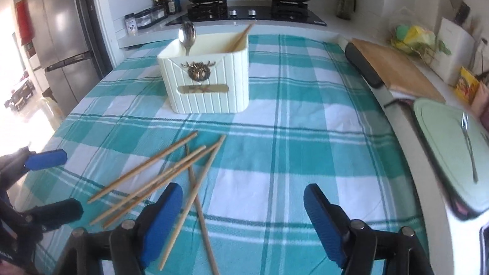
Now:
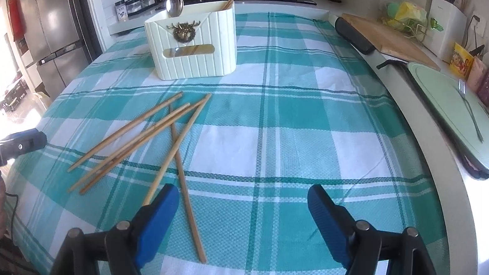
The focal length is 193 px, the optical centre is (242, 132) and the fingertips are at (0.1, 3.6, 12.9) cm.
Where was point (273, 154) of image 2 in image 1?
[282, 200]
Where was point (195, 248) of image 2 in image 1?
out of view
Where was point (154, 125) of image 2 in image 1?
[173, 166]
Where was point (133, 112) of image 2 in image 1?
[149, 148]
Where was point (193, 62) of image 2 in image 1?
[207, 99]
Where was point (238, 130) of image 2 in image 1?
[251, 176]
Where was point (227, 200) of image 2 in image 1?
[241, 242]
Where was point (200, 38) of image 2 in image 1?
[214, 78]
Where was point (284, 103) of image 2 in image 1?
[294, 147]
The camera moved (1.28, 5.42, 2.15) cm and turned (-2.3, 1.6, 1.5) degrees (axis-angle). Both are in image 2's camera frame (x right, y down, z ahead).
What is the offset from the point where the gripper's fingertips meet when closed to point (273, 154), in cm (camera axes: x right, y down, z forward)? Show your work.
In image 1: (282, 200)
Lens distortion: too large to triangulate
Depth ≈ 22.4 cm
Right of the camera = (x - centre x) · depth / focal length = (273 - 242) · 22.4 / 193 = 3.6 cm
Down from the camera = (y - centre y) · depth / focal length = (154 - 132) · 22.4 / 193 = 2.6 cm
From the fingertips = (right, down, depth) - fingertips = (3.6, 2.6, 22.4) - (0.1, 3.6, 12.9) = (3.5, -1.0, 9.5) cm
Between the fingers? no
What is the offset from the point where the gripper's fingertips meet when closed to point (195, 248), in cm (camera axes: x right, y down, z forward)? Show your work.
In image 1: out of view, so can't triangulate
Depth ≈ 15.2 cm
Right of the camera ≈ -4.4 cm
Down from the camera ≈ 10.9 cm
From the fingertips = (right, down, depth) - fingertips = (-4.4, 10.9, 15.2) - (0.1, 3.6, 12.9) = (-4.5, 7.3, 2.3) cm
Between the fingers? no
